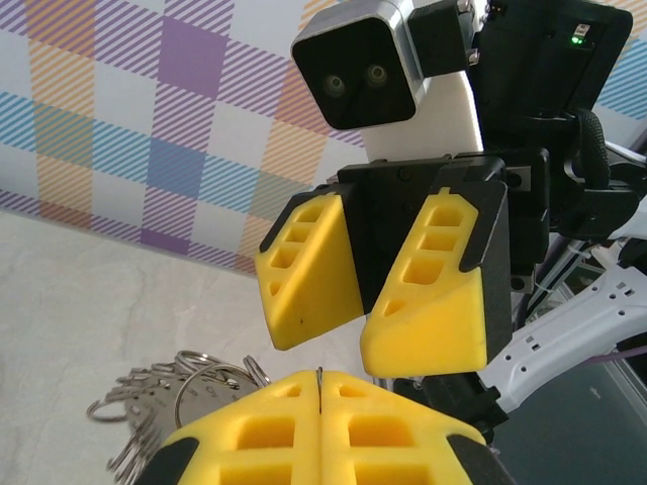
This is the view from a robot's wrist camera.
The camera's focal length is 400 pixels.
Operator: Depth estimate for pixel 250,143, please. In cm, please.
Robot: 62.2 cm.
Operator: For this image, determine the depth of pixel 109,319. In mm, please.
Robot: 518 mm.
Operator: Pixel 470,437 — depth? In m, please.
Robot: 0.063 m.
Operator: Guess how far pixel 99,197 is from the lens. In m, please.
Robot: 0.678 m.
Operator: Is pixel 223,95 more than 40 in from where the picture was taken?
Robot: No.
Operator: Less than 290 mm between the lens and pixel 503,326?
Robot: Yes.
